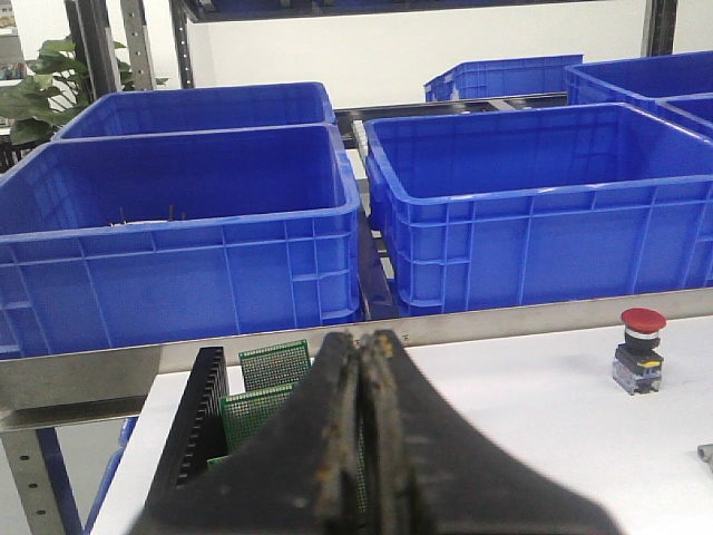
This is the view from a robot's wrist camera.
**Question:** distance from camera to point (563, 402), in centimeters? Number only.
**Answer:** 51

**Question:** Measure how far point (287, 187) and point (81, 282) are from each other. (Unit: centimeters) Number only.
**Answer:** 34

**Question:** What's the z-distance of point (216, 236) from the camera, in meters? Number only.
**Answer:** 0.53

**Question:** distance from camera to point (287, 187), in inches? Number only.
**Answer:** 32

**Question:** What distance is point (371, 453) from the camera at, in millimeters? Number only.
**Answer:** 106

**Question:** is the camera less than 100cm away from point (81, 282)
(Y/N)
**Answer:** Y.

